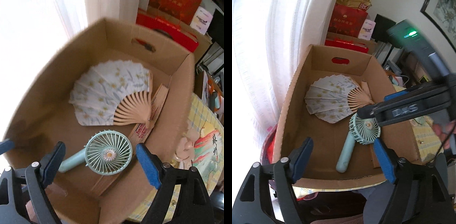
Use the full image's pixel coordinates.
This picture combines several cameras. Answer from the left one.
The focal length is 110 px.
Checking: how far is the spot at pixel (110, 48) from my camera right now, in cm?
28.8 cm
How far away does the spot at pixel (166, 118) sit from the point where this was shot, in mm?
171 mm
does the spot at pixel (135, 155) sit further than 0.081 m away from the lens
Yes
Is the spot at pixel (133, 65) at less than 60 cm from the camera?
Yes
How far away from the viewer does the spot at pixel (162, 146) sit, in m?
0.130 m
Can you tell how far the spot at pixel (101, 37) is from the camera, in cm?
23.6 cm
